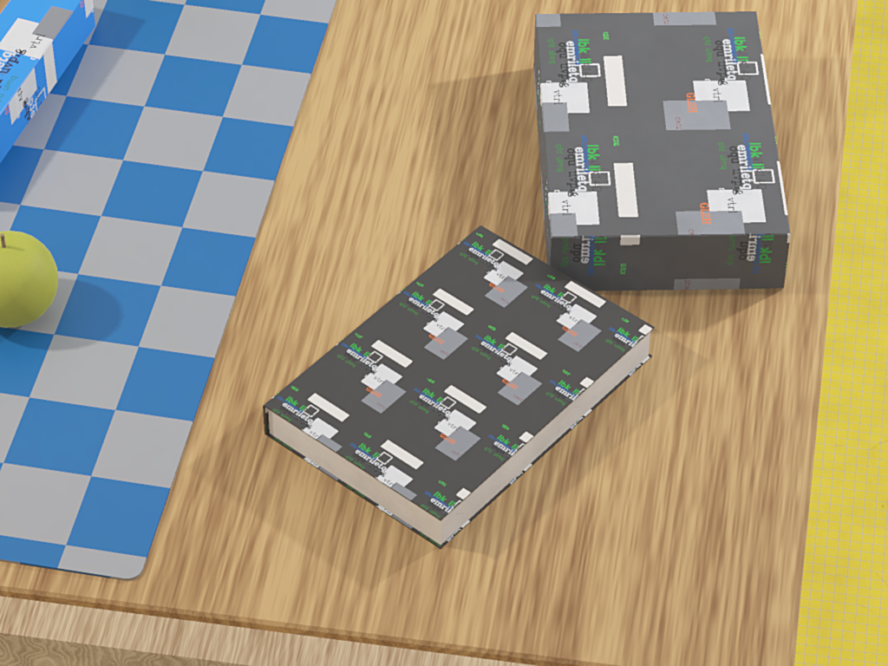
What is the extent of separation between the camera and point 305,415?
173.1 centimetres

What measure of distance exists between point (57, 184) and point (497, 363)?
0.337m

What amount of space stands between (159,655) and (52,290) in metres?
0.550

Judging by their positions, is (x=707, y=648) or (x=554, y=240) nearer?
(x=707, y=648)

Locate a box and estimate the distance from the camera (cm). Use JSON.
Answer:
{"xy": [659, 152], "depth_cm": 186.0}

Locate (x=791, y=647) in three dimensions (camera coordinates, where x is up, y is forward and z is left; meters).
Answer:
(-0.176, 1.647, -0.195)

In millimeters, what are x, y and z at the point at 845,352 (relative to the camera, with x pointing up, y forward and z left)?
(-18, 2692, -369)

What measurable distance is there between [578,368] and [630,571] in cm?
14.0

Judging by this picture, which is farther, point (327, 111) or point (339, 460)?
point (327, 111)

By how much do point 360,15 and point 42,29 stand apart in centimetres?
22.2

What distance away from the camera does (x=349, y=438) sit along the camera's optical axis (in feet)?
5.640

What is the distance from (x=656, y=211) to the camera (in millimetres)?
1822

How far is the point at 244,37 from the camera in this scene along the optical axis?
200.6 cm

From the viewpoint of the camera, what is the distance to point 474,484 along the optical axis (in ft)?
5.561

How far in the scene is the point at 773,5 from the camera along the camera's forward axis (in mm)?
2036

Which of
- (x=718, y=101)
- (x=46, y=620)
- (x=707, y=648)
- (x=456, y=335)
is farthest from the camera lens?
(x=718, y=101)

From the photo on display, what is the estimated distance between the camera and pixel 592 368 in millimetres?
1759

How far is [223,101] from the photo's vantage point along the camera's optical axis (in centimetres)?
196.1
